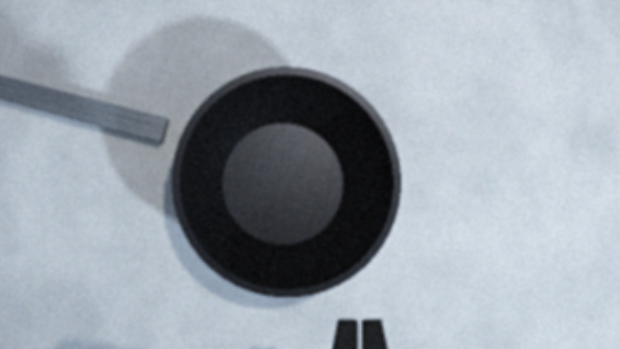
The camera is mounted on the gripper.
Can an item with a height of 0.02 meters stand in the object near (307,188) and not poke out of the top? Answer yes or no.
yes
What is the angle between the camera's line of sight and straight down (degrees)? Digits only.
8
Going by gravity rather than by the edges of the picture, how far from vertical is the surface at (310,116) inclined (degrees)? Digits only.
35
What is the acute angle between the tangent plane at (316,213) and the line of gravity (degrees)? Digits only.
90
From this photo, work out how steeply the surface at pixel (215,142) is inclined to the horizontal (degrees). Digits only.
58
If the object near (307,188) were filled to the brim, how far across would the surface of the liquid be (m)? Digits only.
0.10
